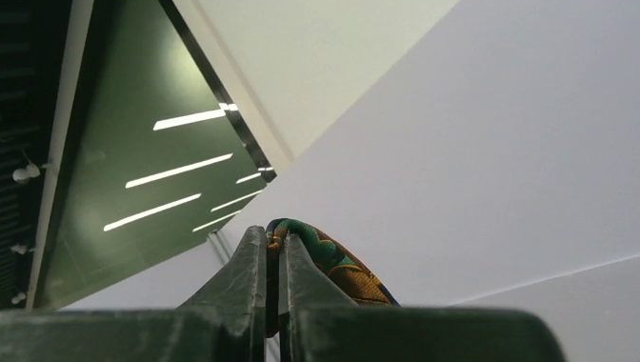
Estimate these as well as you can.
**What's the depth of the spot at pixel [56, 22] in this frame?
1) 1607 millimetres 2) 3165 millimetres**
1

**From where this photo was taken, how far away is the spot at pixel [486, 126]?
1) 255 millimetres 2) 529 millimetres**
2

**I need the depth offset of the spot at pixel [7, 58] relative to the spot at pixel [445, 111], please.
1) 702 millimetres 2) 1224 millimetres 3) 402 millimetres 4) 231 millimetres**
2

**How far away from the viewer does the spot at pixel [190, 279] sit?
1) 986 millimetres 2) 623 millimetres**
1

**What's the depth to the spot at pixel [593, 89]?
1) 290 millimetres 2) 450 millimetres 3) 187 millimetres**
2

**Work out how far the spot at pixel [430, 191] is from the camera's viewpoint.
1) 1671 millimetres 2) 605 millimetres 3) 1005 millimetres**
2

